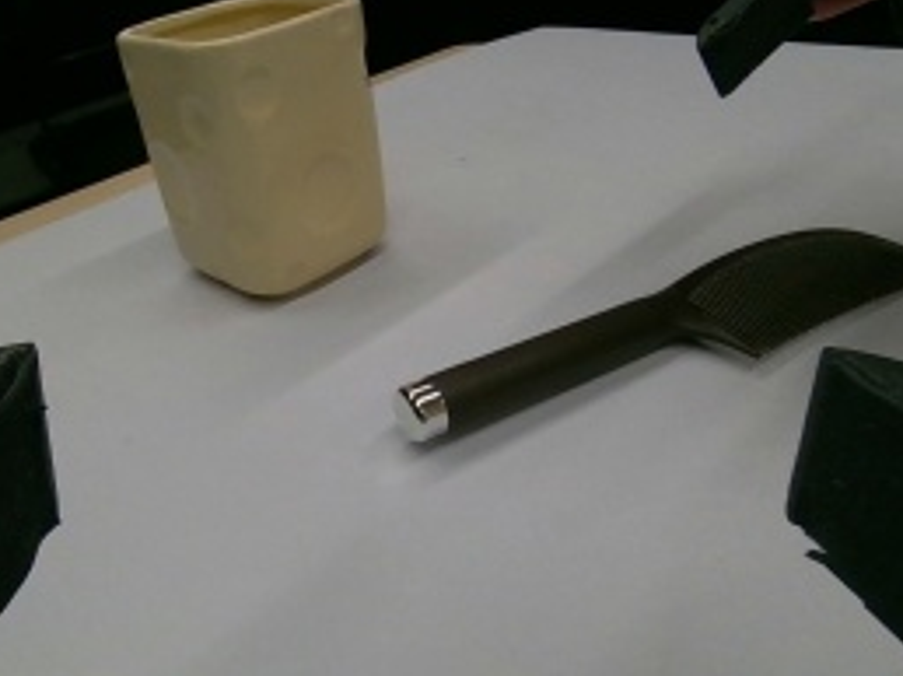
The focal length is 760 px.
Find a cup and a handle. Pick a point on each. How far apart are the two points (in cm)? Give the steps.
Cup: at (246, 64), depth: about 27.6 cm
Handle: at (488, 387), depth: about 24.0 cm
Offset across the image: about 14.3 cm
Depth offset = 27.6 - 24.0 = 3.6 cm
Distance = sqrt(offset across the image^2 + depth offset^2) = sqrt(14.3^2 + 3.6^2) = 14.7 cm
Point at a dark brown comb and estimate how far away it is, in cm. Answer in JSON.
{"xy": [803, 274], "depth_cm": 28.3}
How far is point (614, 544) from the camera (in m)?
0.205
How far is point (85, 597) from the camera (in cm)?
21.3
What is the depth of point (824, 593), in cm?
18.5
